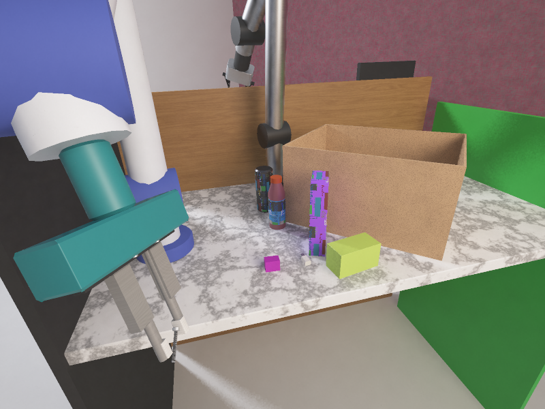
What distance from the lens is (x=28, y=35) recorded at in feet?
0.655

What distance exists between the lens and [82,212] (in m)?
0.623

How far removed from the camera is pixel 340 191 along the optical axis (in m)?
0.721

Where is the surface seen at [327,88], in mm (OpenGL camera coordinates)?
(210, 445, -1134)

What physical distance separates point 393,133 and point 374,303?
3.746ft

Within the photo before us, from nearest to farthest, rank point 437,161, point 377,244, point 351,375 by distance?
point 377,244 < point 437,161 < point 351,375

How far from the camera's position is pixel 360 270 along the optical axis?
2.083 feet

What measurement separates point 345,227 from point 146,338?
19.70 inches

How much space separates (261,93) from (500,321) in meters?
1.181

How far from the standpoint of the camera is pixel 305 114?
1.155 m

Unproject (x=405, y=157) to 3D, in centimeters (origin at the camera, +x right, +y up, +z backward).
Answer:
(40.2, 14.1, -89.3)

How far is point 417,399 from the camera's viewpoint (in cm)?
121.0

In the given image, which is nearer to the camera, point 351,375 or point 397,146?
point 397,146

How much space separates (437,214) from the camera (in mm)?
627

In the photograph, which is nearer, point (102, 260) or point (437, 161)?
point (102, 260)

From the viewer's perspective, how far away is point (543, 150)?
0.843 meters

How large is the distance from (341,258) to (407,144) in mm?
478

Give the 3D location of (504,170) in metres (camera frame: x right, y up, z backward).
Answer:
(0.753, 0.112, -0.962)

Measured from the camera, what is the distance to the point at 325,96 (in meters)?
1.146

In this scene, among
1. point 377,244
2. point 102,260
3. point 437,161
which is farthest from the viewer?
point 437,161

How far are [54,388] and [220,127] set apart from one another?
1.353m

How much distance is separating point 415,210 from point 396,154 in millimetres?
312
